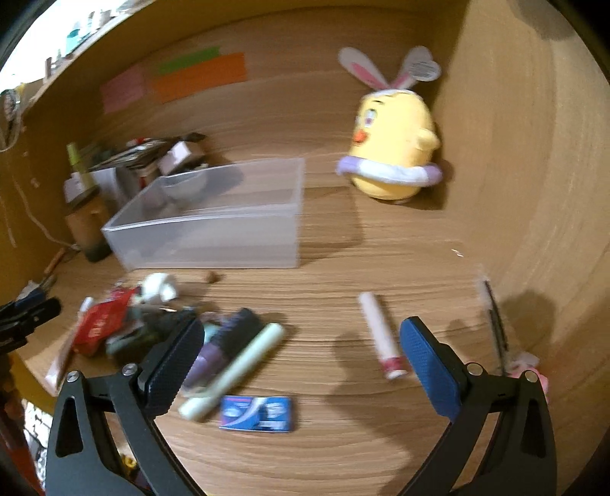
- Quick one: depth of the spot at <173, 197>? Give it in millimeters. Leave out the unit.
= 375
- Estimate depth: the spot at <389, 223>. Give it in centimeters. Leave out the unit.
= 30.9
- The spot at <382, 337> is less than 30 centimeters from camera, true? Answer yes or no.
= Yes
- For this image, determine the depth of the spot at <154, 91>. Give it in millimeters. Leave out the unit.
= 341
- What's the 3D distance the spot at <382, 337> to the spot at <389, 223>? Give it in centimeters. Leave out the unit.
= 18.5
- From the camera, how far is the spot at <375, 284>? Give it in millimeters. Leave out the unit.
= 228
